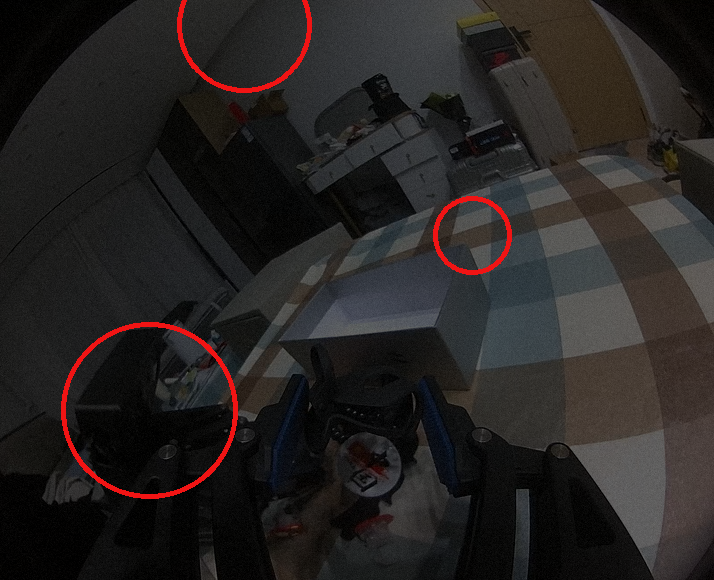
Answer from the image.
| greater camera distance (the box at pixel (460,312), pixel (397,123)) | Pixel (397,123). |
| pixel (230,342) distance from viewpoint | 817 mm. |
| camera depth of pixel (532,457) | 63 mm. |
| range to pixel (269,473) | 62 mm. |
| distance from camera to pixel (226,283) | 3155 mm. |
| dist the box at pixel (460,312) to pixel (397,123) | 1646 mm. |
